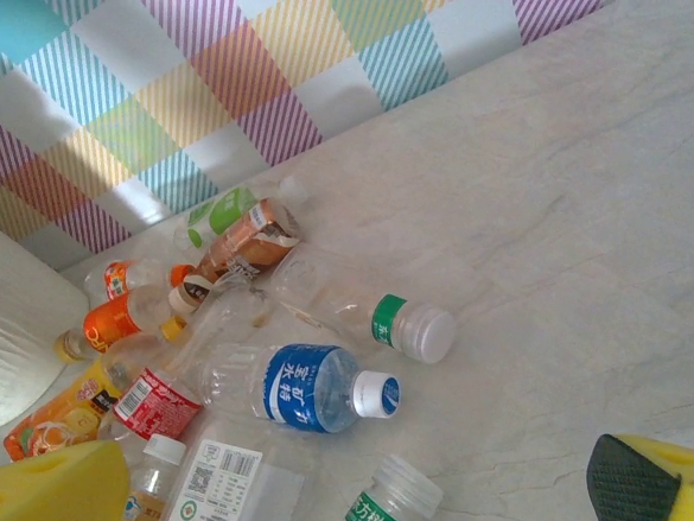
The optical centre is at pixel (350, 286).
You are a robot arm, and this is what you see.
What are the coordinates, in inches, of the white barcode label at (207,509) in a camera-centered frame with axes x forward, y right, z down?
(12.2, -3.8, 5.9)

